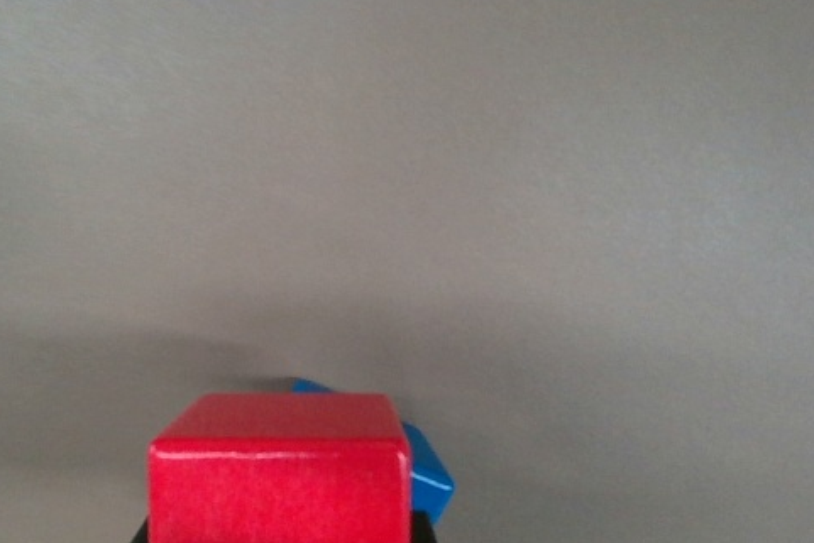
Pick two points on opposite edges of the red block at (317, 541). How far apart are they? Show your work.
Physical span ≈ 5.0 cm
Endpoints: (151, 541), (408, 541)
Span in pixels = 408 − 151 = 257 px
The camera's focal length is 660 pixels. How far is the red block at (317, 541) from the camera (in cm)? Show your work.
Depth = focal length × physical span ÷ span in pixels = 660 × 5.0 ÷ 257 = 12.8 cm
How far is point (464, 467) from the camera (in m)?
0.24
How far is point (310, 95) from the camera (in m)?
0.22
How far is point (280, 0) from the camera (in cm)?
21.1
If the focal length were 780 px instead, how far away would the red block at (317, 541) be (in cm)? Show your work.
Depth = focal length × physical span ÷ span in pixels = 780 × 5.0 ÷ 257 = 15.2 cm
